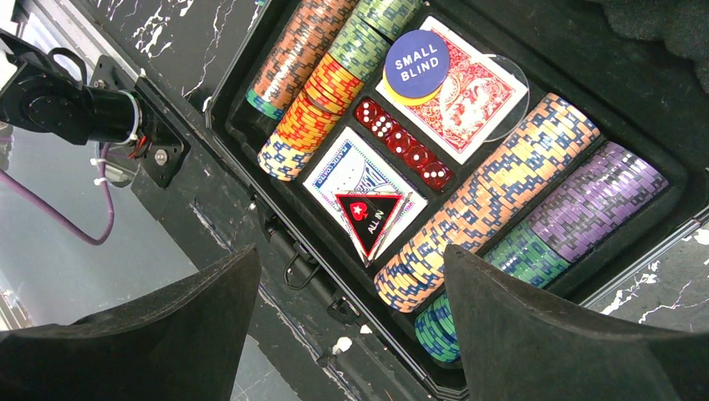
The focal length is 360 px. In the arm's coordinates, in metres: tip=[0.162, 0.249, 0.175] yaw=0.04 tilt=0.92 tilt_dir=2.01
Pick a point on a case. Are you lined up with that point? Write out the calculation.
Case: pixel (639, 95)
Where the gripper would land if it went straight down: (429, 223)
Gap right in the picture: about 0.115 m
Gap up in the picture: about 0.071 m
Picture right, in the arm's axes = (cos(yaw), sin(yaw)) = (cos(0.04), sin(0.04)) = (0.999, 0.040)
Picture up, in the arm's axes = (-sin(yaw), cos(yaw)) = (-0.040, 0.999)
Move = gap right * picture right + gap up * picture up = 0.115 * (0.999, 0.040) + 0.071 * (-0.040, 0.999) = (0.112, 0.076) m
Goal = tip + move = (0.162, 0.249) + (0.112, 0.076) = (0.274, 0.325) m
Length of the move = sqrt(0.112^2 + 0.076^2) = 0.135 m
Lined up (within 0.02 m)? 0.135 >= 0.02, so no
